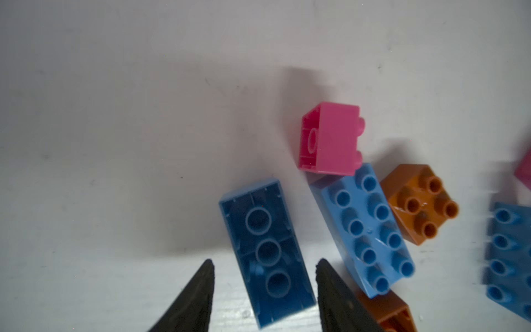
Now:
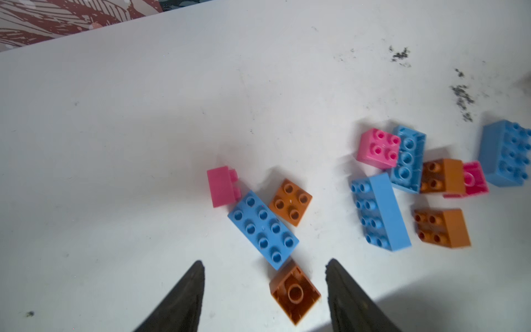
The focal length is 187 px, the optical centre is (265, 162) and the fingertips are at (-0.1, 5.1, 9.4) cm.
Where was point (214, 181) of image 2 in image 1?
[330, 126]
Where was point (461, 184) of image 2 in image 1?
out of view
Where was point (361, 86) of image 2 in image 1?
out of view
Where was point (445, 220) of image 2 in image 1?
out of view
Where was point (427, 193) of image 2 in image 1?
out of view
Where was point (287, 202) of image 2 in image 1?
[421, 204]
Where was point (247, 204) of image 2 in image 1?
[361, 185]
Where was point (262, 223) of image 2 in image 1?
[372, 223]
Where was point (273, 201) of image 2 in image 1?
[399, 195]
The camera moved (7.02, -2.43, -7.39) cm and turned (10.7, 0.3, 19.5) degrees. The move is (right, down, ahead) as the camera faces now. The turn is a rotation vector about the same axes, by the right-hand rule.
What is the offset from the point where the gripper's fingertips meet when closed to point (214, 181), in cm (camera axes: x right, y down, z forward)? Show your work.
In image 1: (330, 126)
Lens distortion: small
Without the rotation = (330, 126) rotated by (-10.7, -0.3, -19.5) degrees = (318, 142)
Disparity in x = 318 − 214 = 104 px
Pixels from centre = 318 − 265 = 53 px
Depth = (focal length × move right − pixels from centre × move ahead) ÷ disparity = (187 × 7.02 − 53 × (-7.39)) ÷ 104 = (1312.74 − (-391.67)) ÷ 104 = 1704.41 ÷ 104 = 16.4 cm
Right of the camera = (x − centre x) × depth ÷ focal length = (214 − 265) × 16.4 ÷ 187 = -4.5 cm
Down from the camera = (y − centre y) × depth ÷ focal length = (181 − 162) × 16.4 ÷ 187 = 1.7 cm
Offset = (right, down, depth) − fingertips = (-4.5, 1.7, 16.4) − (-0.1, 5.1, 9.4) = (-4.4, -3.4, 7.0) cm
Between the fingers? no
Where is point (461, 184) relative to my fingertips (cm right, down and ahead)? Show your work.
In image 1: out of view, so can't triangulate
Estimated depth ≈ 17.7 cm
Right of the camera ≈ 18.7 cm
Down from the camera ≈ 2.0 cm
Offset = (right, down, depth) − fingertips = (18.7, 2.0, 17.7) − (-0.1, 5.1, 9.4) = (18.8, -3.1, 8.3) cm
Between the fingers? no
